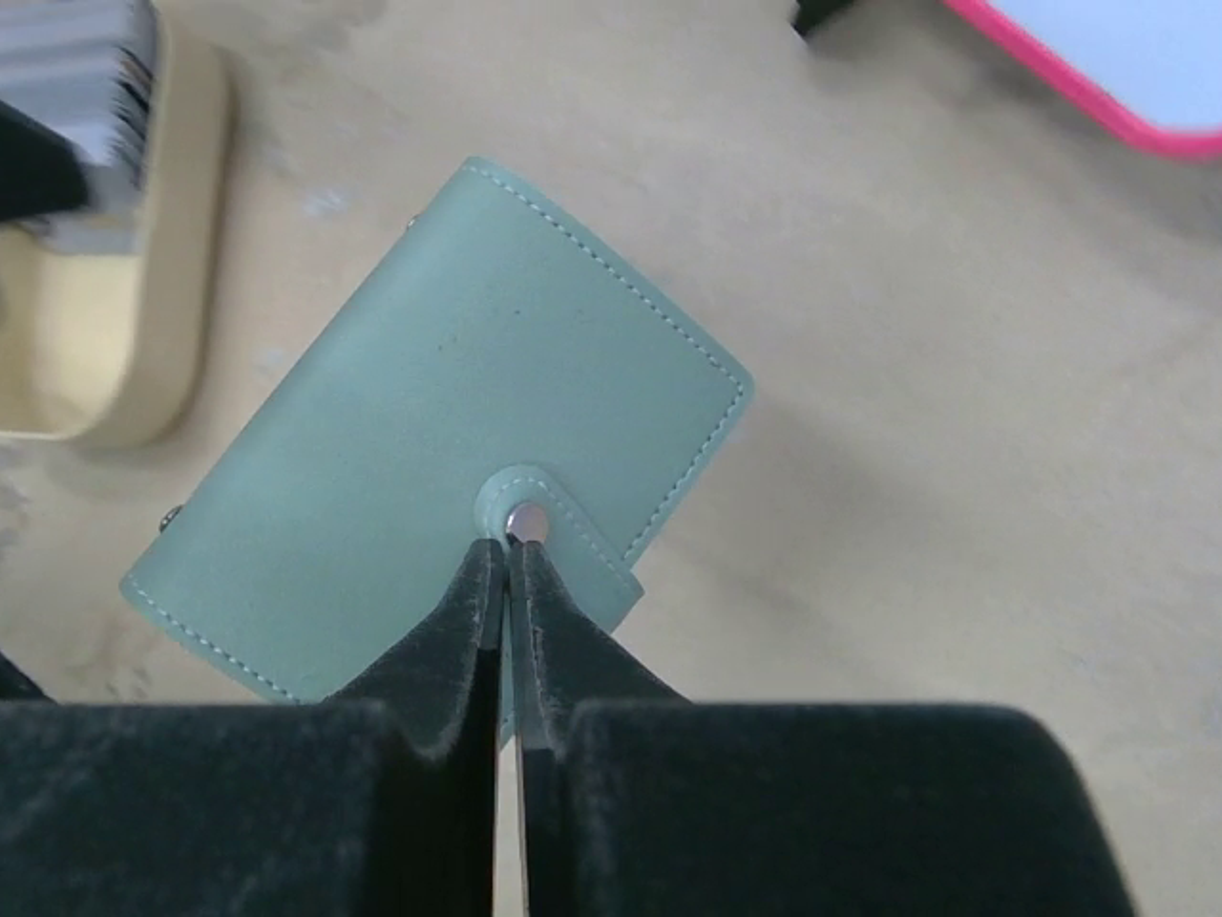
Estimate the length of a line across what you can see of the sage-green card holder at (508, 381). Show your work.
Actual span ≈ 7.7 cm
Edge pixels: (295, 365), (616, 624)
Span in pixels = √((616 - 295)² + (624 - 365)²) = 412 px
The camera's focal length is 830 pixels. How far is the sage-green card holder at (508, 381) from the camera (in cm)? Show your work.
Depth = focal length · actual span / span in pixels = 830 · 7.7 / 412 = 15.5 cm
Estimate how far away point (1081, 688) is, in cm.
23.1
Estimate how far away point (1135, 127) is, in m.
0.200
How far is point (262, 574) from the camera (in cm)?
14.6
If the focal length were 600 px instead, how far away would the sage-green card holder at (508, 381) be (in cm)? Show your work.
Depth = focal length · actual span / span in pixels = 600 · 7.7 / 412 = 11.2 cm
